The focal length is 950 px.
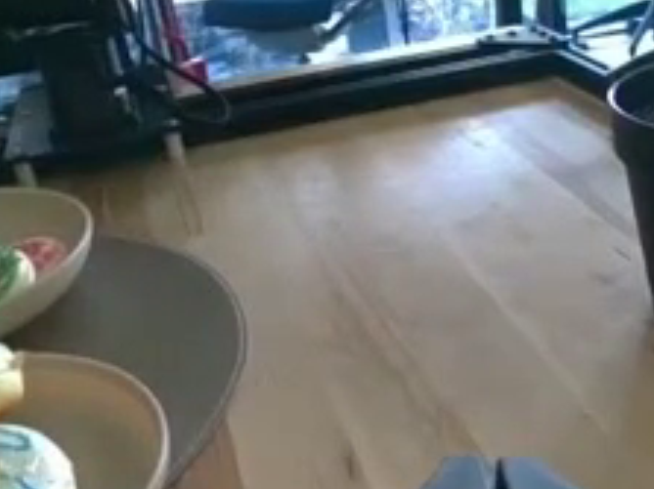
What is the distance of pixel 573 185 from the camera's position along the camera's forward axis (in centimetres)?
56.7

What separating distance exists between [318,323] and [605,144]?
0.273 metres

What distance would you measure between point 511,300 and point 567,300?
2.6cm

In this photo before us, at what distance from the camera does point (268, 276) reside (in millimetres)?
515

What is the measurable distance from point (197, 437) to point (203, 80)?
0.456m

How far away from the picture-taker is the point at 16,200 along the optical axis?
22.97 inches

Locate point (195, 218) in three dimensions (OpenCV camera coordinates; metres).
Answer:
(-0.080, -0.015, 0.607)

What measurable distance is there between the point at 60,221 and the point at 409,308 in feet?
0.722

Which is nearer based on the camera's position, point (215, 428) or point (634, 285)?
point (215, 428)

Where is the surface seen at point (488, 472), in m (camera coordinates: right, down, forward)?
(0.017, 0.024, 0.099)

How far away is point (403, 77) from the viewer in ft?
2.556

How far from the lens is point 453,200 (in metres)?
0.575

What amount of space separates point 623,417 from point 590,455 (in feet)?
0.088

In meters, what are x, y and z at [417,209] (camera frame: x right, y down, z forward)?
(0.055, -0.020, 0.568)

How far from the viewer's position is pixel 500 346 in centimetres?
41.5

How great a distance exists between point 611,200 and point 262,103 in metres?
0.323

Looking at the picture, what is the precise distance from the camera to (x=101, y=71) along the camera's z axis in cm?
71.2

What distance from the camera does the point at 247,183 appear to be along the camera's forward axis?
25.62 inches

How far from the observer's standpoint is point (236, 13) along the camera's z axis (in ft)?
10.618
